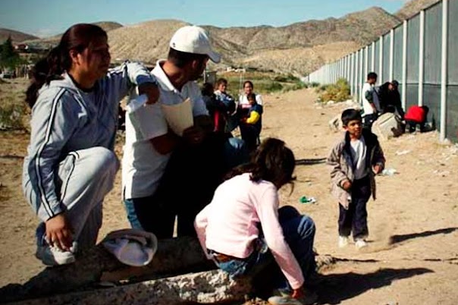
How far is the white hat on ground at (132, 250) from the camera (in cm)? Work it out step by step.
Edges: (101, 241), (155, 253)
Actual size ~ 33.5 cm
Apparent size = sqrt((155 - 101)**2 + (253 - 241)**2) = 55 px
Focal length ~ 650 px
Depth = focal length * actual size / apparent size = 650 * 33.5 / 55 = 395.9 cm
